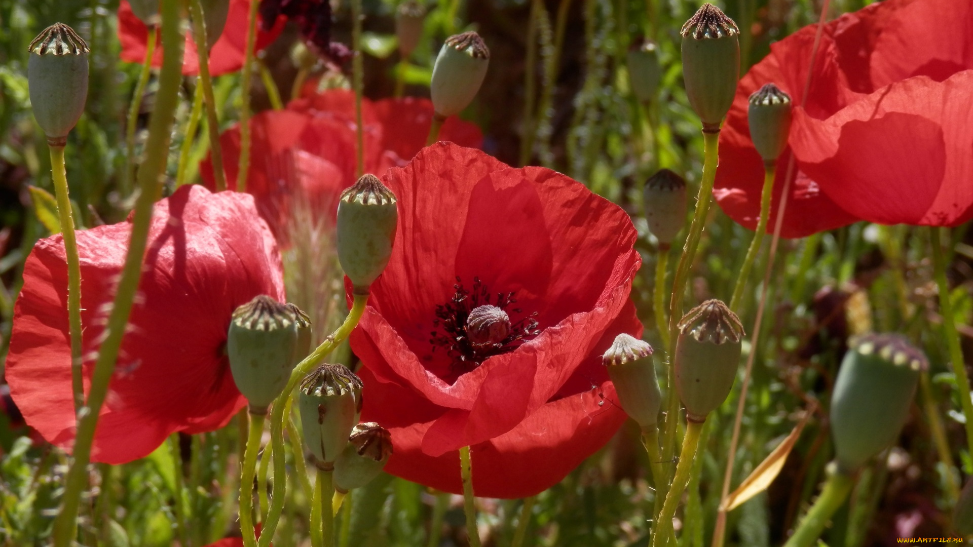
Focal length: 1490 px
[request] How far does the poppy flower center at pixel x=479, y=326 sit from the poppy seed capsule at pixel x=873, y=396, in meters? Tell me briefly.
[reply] Roughly 0.086 metres in a straight line.
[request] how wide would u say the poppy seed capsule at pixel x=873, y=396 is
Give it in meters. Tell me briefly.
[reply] My estimate is 0.011 metres.
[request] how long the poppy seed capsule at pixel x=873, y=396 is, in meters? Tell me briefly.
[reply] Around 0.021 metres, longest side.
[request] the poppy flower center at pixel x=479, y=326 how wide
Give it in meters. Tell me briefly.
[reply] About 0.022 metres.
